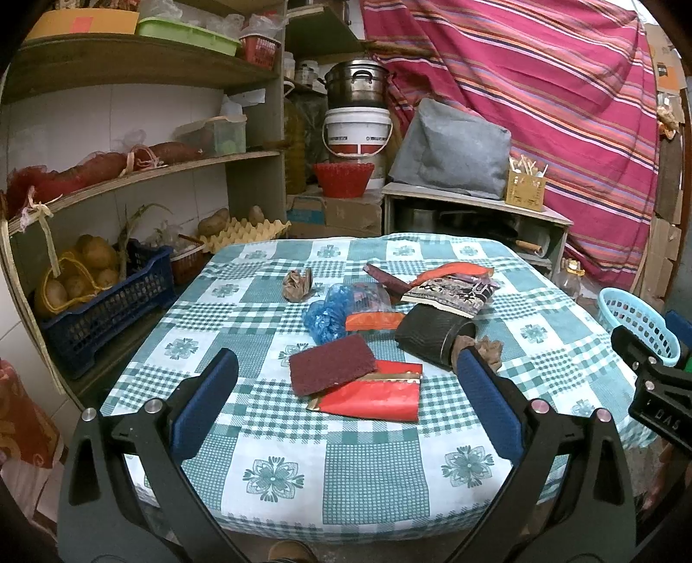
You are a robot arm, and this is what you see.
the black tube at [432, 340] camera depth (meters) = 0.263
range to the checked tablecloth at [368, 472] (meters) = 0.167
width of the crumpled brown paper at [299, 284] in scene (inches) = 1.7
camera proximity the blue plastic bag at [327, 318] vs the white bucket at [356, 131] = blue plastic bag
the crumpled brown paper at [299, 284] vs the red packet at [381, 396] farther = crumpled brown paper
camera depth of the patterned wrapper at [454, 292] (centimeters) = 30.7
